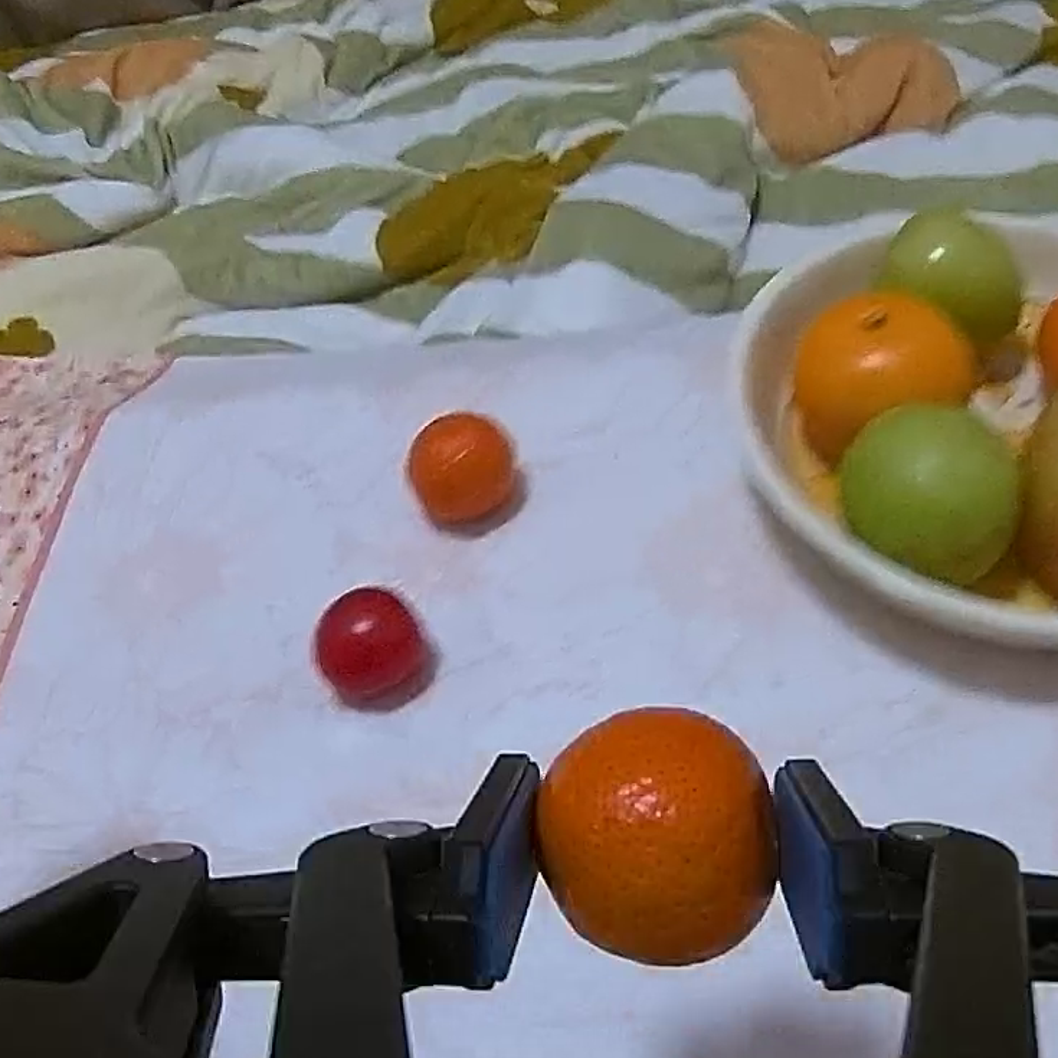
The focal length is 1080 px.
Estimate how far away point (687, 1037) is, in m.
0.24
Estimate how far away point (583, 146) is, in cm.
87.7
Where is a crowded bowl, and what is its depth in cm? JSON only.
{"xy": [939, 606], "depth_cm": 27.5}
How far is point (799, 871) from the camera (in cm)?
11.9
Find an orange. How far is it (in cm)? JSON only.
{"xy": [654, 854], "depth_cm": 12.4}
